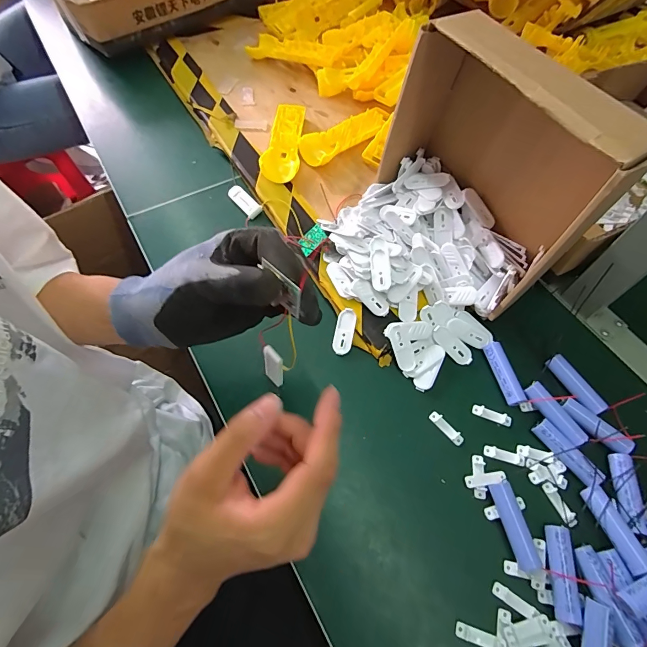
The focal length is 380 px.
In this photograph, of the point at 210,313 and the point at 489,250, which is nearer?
the point at 210,313

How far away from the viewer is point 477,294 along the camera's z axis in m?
0.393

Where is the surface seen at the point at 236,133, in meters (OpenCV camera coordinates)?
(-0.131, -0.286, 0.568)

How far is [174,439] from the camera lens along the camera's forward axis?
435 mm

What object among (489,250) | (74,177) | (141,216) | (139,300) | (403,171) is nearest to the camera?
(139,300)

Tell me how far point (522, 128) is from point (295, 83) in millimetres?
437

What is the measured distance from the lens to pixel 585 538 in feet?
1.027

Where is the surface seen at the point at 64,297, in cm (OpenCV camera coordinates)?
(-21.0, -2.1, 30.7)

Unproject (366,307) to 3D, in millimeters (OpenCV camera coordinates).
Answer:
(47, -17, 411)

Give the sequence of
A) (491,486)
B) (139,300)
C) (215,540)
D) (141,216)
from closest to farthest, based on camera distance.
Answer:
1. (215,540)
2. (139,300)
3. (491,486)
4. (141,216)

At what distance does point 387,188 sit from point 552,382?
27.6cm

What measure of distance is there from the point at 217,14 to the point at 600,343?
827 millimetres

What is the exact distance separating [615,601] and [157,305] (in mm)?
390

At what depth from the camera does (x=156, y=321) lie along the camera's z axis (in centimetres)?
25.5

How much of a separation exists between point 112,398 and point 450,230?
379 millimetres

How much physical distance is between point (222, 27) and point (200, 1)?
0.052m

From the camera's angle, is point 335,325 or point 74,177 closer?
point 335,325

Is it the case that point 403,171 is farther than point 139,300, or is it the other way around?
point 403,171

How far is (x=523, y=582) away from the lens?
30.1 cm

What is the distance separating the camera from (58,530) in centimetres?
27.7

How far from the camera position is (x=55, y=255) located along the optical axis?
1.135 ft

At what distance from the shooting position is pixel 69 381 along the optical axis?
11.61 inches

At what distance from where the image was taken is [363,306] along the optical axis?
413mm
